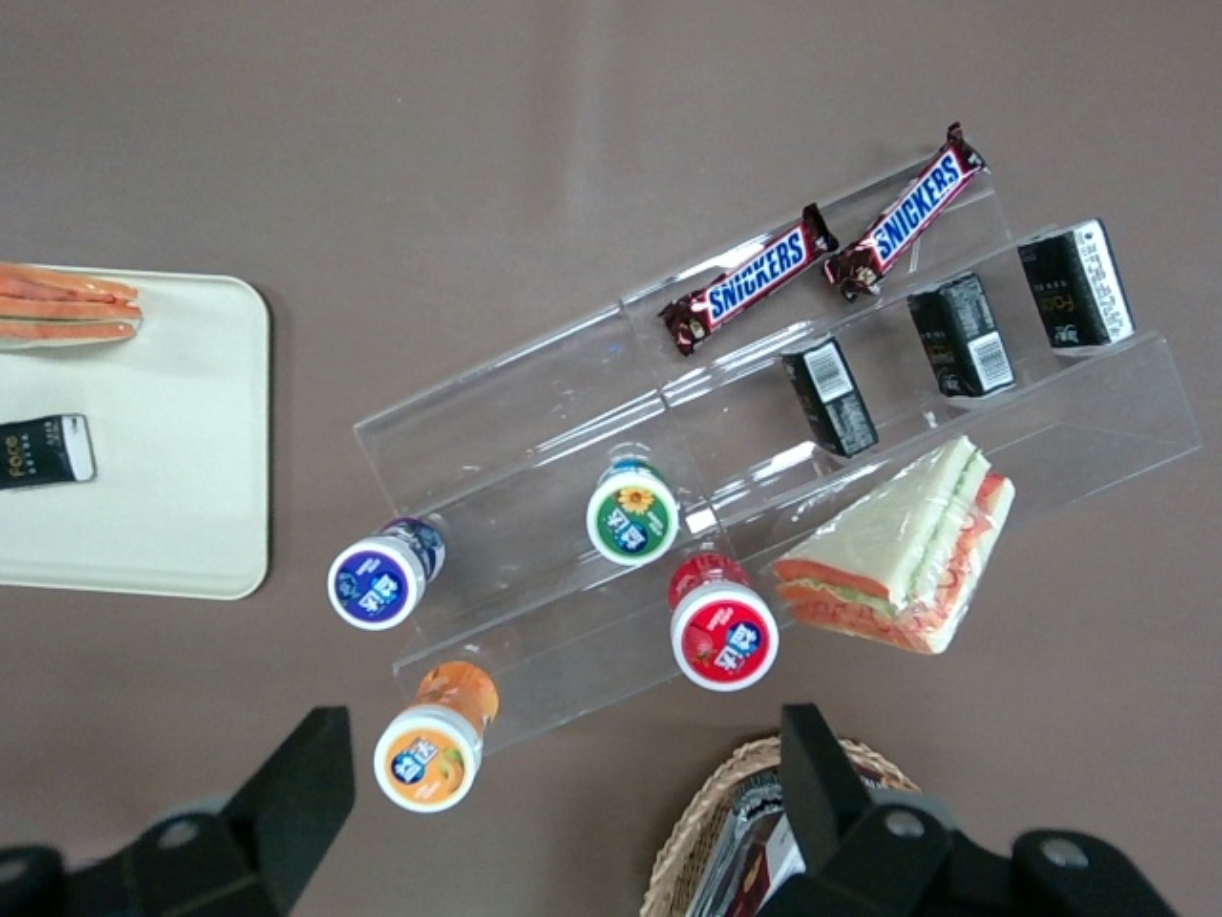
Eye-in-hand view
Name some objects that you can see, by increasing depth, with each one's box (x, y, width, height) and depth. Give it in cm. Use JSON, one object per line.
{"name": "sandwich", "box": [773, 437, 241, 216], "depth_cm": 35.9}
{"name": "small white bottle", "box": [328, 518, 117, 112], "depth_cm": 44.2}
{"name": "small black box", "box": [909, 273, 105, 124], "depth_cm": 44.4}
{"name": "small black box", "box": [1020, 220, 114, 130], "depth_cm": 44.6}
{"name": "small black box", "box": [781, 338, 97, 120], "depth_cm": 45.3}
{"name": "chocolate bar", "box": [823, 122, 164, 180], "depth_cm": 53.6}
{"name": "chocolate bar", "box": [659, 203, 179, 152], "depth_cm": 54.3}
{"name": "wicker basket", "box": [640, 736, 278, 181], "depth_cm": 58.7}
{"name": "clear plastic tray", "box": [357, 176, 842, 577], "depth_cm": 60.3}
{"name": "white tray", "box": [0, 267, 269, 333], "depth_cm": 60.3}

